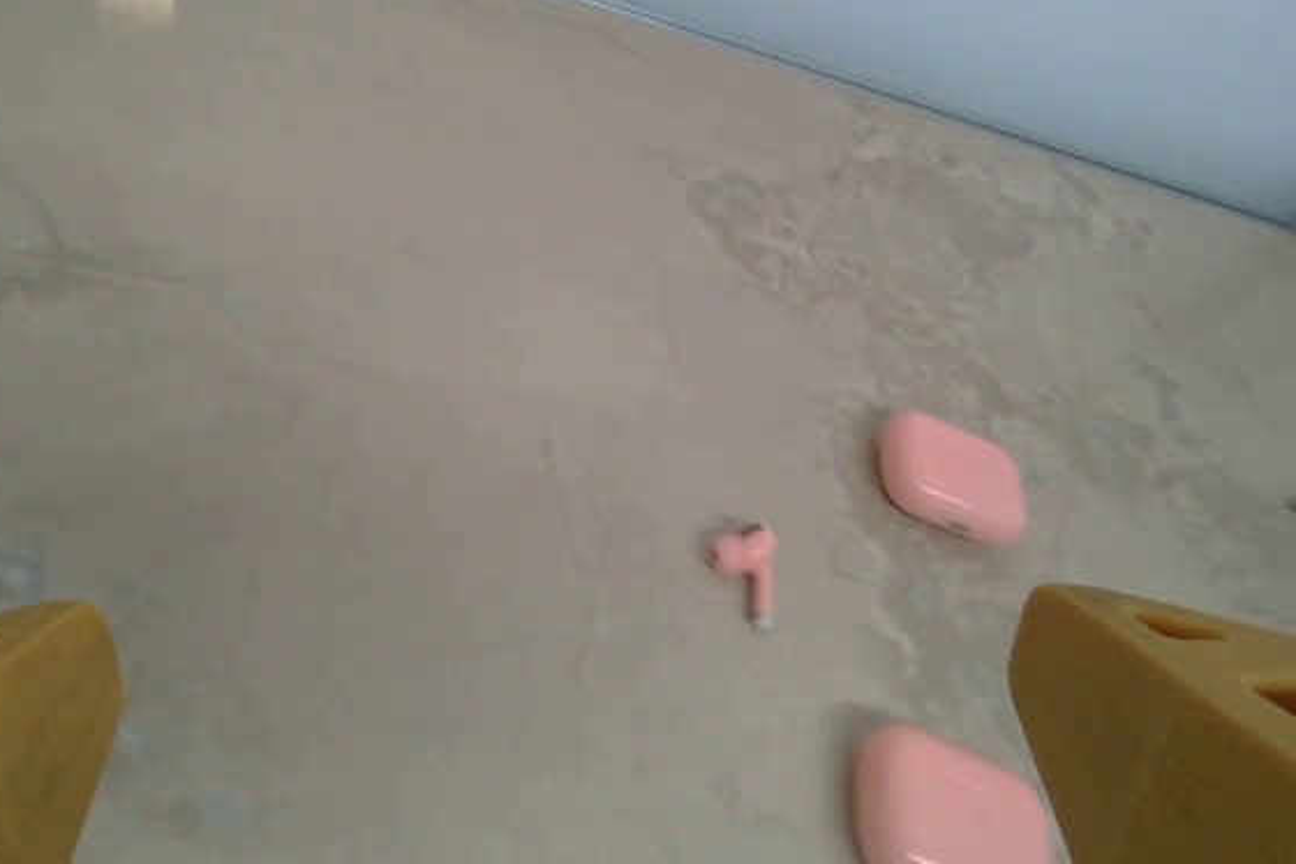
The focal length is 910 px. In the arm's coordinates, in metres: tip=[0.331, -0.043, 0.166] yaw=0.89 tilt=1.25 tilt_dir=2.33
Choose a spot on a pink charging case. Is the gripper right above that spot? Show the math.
Pink charging case: at (950, 477)
Where the gripper would land: below the picture
Gap right in the picture ≈ 0.213 m
Gap up in the picture ≈ 0.157 m
Picture right, in the arm's axes = (cos(yaw), sin(yaw)) = (cos(0.89), sin(0.89)) = (0.629, 0.777)
Picture up, in the arm's axes = (-sin(yaw), cos(yaw)) = (-0.777, 0.629)
Move = gap right × picture right + gap up × picture up = 0.213 × (0.629, 0.777) + 0.157 × (-0.777, 0.629) = (0.012, 0.264) m
Target = tip + move = (0.331, -0.043) + (0.012, 0.264) = (0.343, 0.221) m
Distance to move = √(0.012² + 0.264²) = 0.264 m
Lined up (within 0.02 m)? 0.264 ≥ 0.02, so no
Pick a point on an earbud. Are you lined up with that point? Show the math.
Earbud: at (738, 553)
Where the gripper would land: below the picture
Gap right in the picture ≈ 0.119 m
Gap up in the picture ≈ 0.111 m
Picture right, in the arm's axes = (cos(yaw), sin(yaw)) = (cos(0.89), sin(0.89)) = (0.629, 0.777)
Picture up, in the arm's axes = (-sin(yaw), cos(yaw)) = (-0.777, 0.629)
Move = gap right × picture right + gap up × picture up = 0.119 × (0.629, 0.777) + 0.111 × (-0.777, 0.629) = (-0.011, 0.162) m
Target = tip + move = (0.331, -0.043) + (-0.011, 0.162) = (0.320, 0.119) m
Distance to move = √((-0.011)² + 0.162²) = 0.162 m
Lined up (within 0.02 m)? 0.162 ≥ 0.02, so no
